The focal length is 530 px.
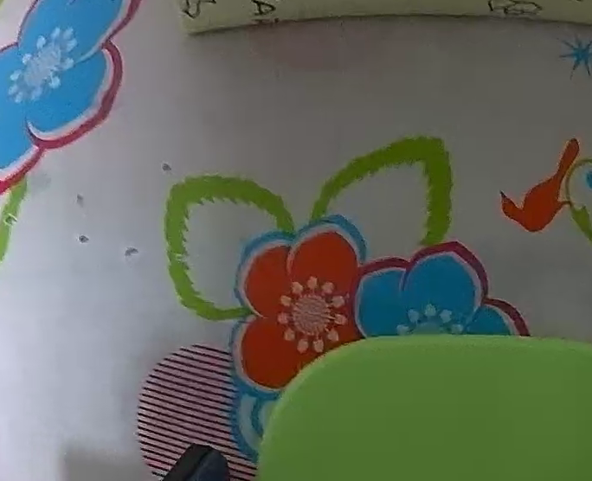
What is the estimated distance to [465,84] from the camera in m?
0.141

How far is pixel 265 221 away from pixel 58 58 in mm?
115

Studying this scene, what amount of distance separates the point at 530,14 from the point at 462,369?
0.109 metres

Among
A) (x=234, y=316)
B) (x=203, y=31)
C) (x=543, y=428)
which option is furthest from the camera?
(x=203, y=31)

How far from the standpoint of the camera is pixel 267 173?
0.142m

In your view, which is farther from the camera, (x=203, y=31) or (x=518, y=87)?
(x=203, y=31)

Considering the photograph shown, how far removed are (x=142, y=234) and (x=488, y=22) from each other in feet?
0.390

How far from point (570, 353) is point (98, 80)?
16.6 centimetres

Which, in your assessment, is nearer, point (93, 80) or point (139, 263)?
point (139, 263)

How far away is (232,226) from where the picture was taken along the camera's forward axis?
139 mm

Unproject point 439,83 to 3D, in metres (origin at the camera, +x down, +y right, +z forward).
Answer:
(-0.045, 0.038, 0.143)

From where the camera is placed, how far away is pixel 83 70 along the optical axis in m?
0.173

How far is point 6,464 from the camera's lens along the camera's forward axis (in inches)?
5.15

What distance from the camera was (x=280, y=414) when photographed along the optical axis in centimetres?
11.1

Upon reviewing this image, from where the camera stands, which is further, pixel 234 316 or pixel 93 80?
pixel 93 80

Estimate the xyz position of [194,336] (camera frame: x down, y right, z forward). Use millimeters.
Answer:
(23, -26, 131)

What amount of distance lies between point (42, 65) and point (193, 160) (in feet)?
0.294

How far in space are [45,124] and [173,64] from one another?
50mm

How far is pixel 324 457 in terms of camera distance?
0.344 ft

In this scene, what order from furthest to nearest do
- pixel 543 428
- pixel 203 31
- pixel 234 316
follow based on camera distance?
pixel 203 31 → pixel 234 316 → pixel 543 428

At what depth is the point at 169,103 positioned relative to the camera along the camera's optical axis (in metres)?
0.158

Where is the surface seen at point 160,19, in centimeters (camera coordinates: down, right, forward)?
(-7.7, -5.2, 17.3)

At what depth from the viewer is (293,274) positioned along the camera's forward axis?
0.429ft
